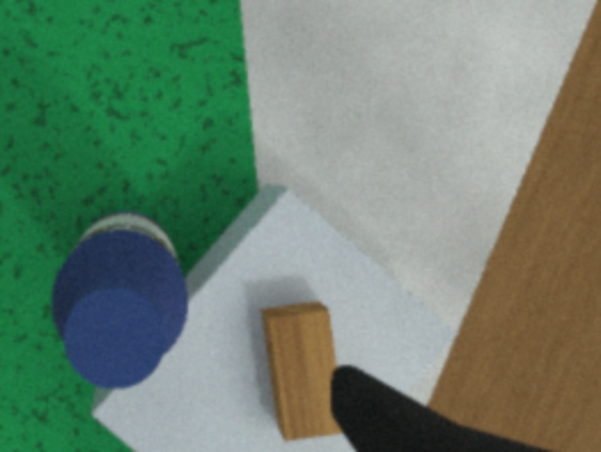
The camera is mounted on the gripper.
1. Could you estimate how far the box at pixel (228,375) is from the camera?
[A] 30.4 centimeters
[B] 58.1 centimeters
A
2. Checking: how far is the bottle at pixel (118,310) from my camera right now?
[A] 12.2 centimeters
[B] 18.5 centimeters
B
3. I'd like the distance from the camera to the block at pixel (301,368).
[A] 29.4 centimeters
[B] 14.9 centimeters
A
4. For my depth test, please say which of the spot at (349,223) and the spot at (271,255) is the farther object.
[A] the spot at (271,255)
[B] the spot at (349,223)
B
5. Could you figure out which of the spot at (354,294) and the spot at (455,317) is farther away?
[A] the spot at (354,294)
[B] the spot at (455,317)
B
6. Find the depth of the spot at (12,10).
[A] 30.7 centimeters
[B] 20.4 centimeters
A
